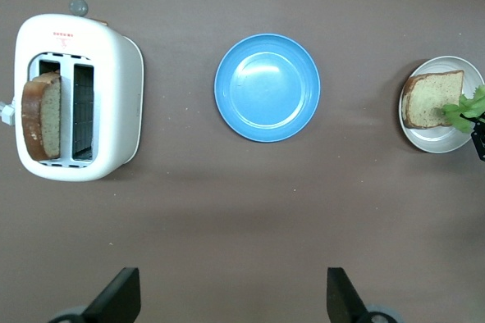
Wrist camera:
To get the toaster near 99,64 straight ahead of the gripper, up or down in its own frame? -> It's up.
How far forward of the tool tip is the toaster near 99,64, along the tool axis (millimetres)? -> 268 mm or so.
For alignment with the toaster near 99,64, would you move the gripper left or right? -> I'd say left.
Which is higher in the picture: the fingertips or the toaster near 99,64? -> The toaster near 99,64 is higher in the picture.
